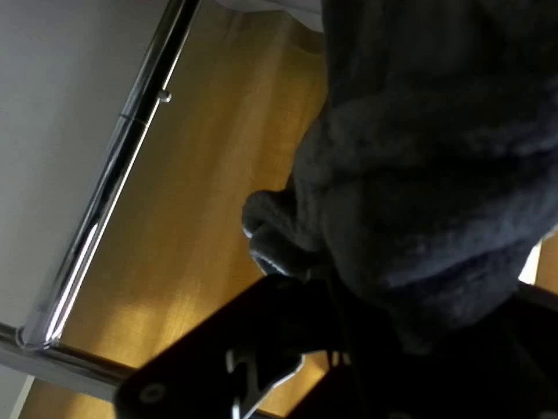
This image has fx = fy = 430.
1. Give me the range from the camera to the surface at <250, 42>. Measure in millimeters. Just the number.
1320
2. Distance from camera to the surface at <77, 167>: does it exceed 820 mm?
Yep
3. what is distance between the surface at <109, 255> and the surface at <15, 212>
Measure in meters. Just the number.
0.433
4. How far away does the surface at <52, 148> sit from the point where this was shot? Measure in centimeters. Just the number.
138.6
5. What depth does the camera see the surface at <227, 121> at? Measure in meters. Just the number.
1.227
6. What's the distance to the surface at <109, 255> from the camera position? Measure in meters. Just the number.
1.123
